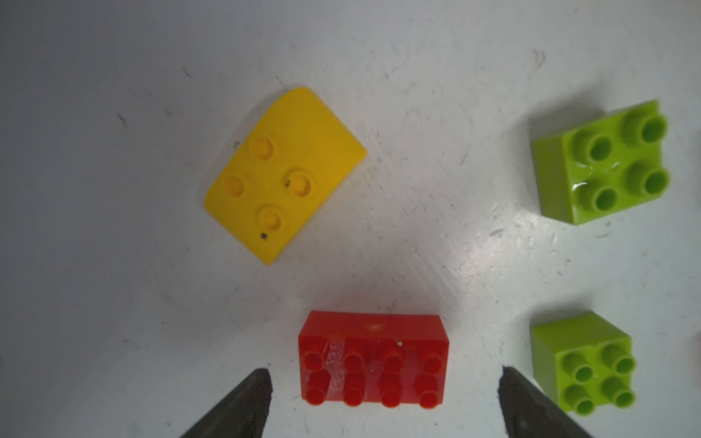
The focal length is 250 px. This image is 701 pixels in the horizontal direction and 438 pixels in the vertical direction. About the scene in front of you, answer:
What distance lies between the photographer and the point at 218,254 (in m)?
0.111

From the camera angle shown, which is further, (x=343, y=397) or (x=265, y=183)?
(x=343, y=397)

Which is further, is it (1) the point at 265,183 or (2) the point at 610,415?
(2) the point at 610,415

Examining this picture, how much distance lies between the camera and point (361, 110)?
95 mm

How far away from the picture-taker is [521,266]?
111mm

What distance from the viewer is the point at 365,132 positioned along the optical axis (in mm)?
97

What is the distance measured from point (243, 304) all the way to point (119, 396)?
91mm

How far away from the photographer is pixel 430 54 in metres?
0.090

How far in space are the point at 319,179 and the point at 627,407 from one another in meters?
0.193

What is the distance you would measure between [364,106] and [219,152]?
62 mm

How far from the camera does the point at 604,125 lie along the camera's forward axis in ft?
0.276

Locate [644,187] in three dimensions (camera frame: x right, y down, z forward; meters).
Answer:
(0.100, -0.016, 0.089)

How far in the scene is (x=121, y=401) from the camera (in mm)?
133

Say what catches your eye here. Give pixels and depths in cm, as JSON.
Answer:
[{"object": "long red brick", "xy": [373, 358], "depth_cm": 10.3}]

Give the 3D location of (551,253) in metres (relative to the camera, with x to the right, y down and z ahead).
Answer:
(0.081, 0.008, 0.109)

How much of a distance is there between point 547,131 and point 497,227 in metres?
0.039

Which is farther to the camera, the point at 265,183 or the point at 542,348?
the point at 542,348

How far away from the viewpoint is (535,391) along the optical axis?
7.9 centimetres
